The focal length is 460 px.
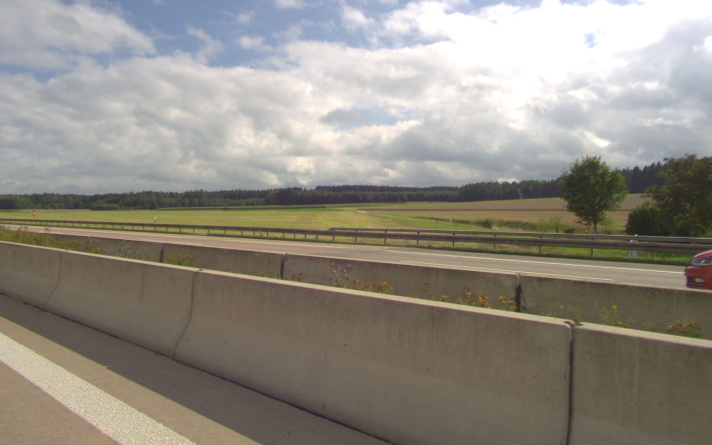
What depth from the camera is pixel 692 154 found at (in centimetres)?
3439

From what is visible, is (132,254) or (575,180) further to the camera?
(575,180)

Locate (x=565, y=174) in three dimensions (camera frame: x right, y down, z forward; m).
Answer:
(19.28, -4.37, 43.72)

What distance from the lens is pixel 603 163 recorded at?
4284 cm

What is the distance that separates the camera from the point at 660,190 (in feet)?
115

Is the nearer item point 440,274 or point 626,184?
point 440,274

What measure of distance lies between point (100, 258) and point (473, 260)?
12.1 metres

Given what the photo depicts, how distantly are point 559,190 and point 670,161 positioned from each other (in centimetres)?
1013

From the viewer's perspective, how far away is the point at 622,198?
42268mm

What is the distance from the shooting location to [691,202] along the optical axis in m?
33.3

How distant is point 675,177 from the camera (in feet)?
115

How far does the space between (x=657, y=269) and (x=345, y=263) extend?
31.3ft

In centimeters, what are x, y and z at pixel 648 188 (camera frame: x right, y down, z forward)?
(2159, -247, 3545)

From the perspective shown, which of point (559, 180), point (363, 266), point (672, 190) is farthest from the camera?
point (559, 180)

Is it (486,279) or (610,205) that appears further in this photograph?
(610,205)

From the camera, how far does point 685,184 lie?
109ft

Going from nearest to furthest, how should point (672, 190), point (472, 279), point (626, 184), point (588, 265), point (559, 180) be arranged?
point (472, 279) < point (588, 265) < point (672, 190) < point (626, 184) < point (559, 180)

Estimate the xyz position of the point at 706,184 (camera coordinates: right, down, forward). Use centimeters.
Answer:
(2416, -263, 3333)

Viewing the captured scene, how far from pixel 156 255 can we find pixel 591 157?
4246cm

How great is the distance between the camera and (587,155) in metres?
42.9

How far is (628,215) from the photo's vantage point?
171 feet

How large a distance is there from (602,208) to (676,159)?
734 cm

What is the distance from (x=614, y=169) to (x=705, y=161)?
901 centimetres
